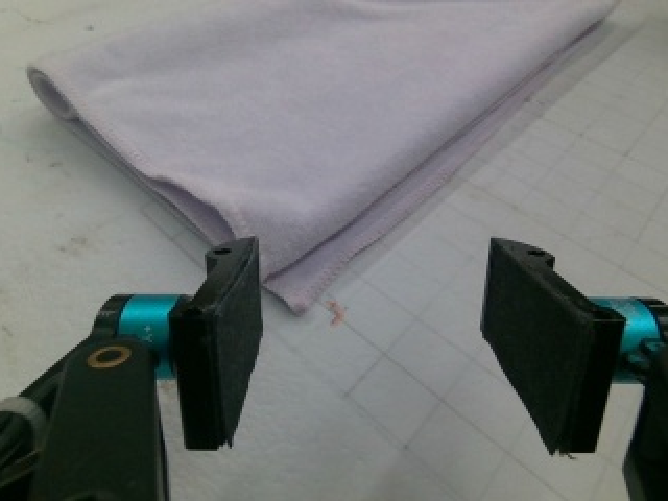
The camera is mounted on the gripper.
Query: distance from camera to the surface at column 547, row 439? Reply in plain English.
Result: Looking through the camera, the surface at column 547, row 439 is about 0.077 m away.
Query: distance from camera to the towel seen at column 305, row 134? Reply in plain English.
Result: Looking through the camera, the towel seen at column 305, row 134 is about 0.219 m away.
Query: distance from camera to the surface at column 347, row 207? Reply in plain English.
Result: Looking through the camera, the surface at column 347, row 207 is about 0.190 m away.
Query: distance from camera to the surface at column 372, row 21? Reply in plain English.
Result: Looking through the camera, the surface at column 372, row 21 is about 0.300 m away.
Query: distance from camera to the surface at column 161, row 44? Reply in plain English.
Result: Looking through the camera, the surface at column 161, row 44 is about 0.243 m away.
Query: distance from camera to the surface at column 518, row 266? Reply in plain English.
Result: Looking through the camera, the surface at column 518, row 266 is about 0.090 m away.
